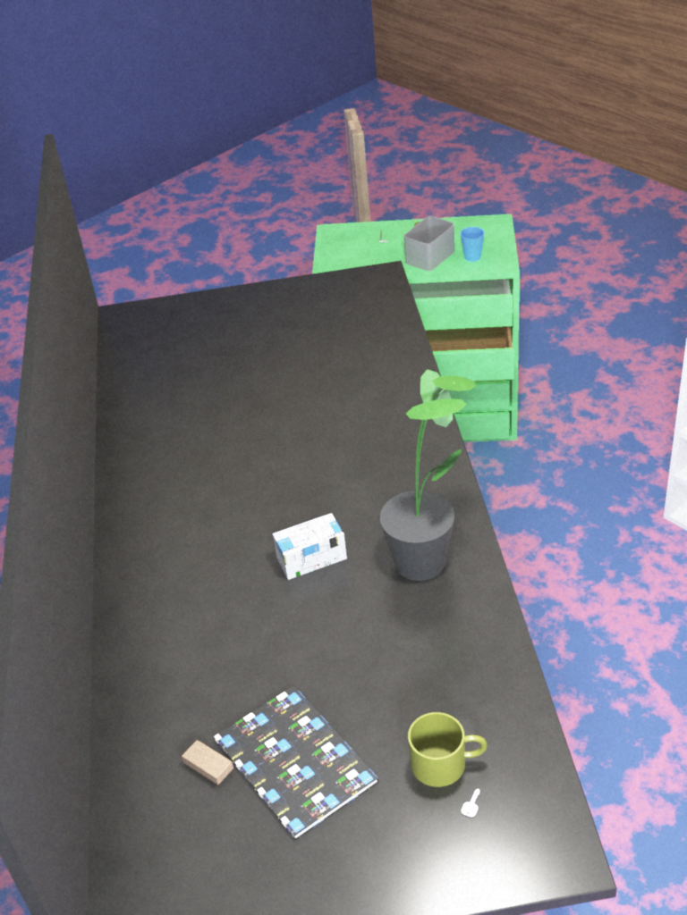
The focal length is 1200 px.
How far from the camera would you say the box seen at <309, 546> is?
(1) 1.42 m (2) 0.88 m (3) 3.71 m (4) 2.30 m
4
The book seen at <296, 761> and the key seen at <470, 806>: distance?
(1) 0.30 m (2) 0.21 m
1
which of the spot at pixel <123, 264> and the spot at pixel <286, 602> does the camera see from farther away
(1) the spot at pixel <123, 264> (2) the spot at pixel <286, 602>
1
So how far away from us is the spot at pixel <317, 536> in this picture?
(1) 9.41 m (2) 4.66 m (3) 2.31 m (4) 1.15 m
3
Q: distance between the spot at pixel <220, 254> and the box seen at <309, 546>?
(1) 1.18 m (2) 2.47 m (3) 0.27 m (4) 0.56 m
2
